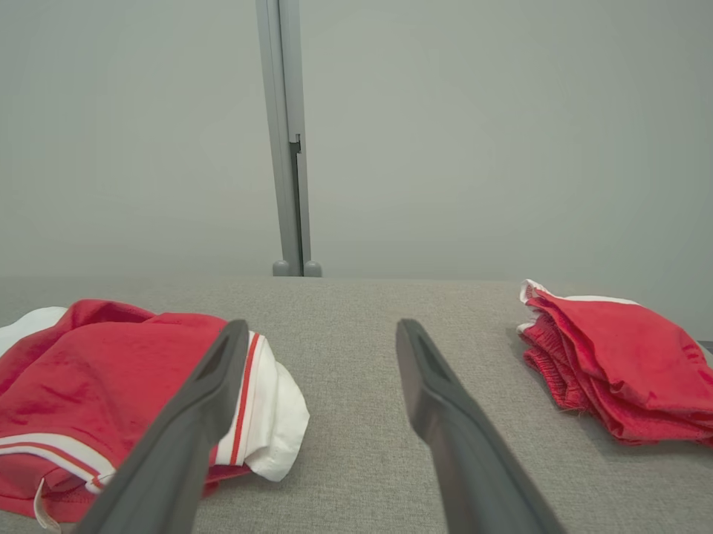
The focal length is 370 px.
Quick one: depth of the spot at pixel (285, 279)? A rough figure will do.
About 48 centimeters
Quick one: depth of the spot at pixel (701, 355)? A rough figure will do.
About 32 centimeters
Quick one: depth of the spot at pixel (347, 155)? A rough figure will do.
About 71 centimeters
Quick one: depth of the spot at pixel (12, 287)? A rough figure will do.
About 45 centimeters
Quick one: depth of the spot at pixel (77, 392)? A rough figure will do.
About 22 centimeters
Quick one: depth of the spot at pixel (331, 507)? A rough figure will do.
About 21 centimeters
